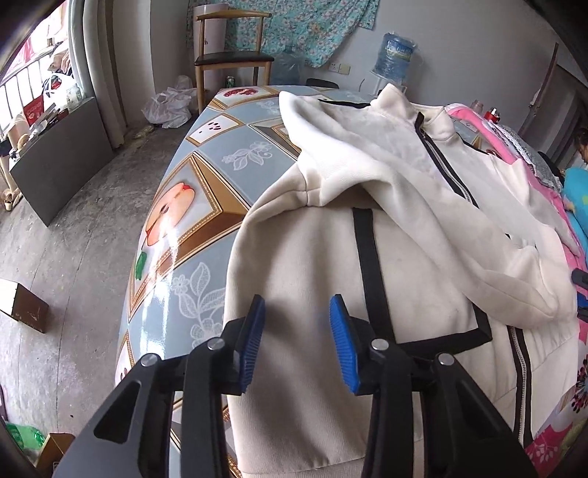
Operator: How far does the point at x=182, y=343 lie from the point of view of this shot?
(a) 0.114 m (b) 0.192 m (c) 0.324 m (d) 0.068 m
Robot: a
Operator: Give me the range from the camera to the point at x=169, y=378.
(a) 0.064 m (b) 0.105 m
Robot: a
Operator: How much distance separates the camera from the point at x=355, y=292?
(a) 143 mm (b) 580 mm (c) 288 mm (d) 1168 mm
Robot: a
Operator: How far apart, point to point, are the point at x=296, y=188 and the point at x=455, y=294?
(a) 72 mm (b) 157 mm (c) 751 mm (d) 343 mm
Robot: b
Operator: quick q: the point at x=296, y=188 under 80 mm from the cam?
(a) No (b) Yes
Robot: a
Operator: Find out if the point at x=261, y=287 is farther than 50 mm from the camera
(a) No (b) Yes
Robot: b
